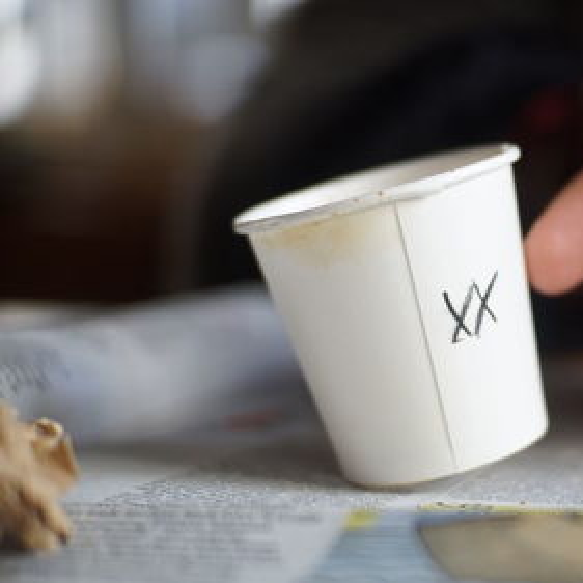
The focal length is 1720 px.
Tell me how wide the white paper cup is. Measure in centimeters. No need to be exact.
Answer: 7 centimeters.
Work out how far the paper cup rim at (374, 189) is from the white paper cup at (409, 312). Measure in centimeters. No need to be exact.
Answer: 6 centimeters.
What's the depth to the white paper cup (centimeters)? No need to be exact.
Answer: 35 centimeters.
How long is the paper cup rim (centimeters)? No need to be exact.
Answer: 6 centimeters.
